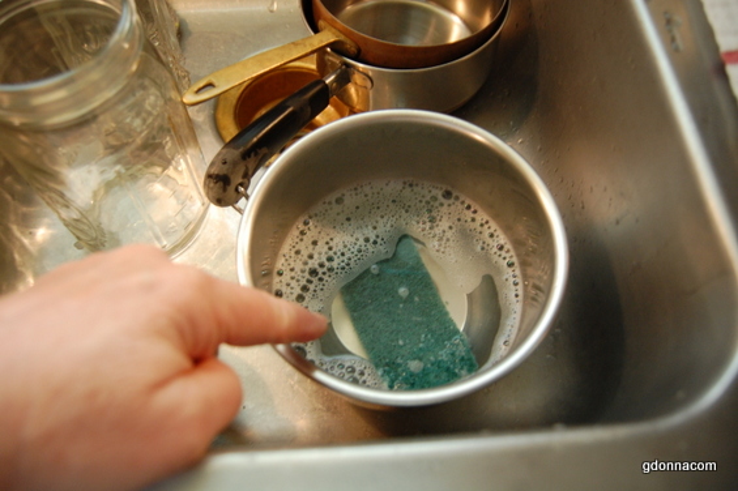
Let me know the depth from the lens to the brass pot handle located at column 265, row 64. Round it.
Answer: 37 cm
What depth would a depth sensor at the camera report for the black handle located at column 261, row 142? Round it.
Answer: 36 cm
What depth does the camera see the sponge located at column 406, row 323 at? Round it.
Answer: 39 cm
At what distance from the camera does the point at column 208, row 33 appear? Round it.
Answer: 50 cm
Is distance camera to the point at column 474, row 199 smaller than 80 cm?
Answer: yes
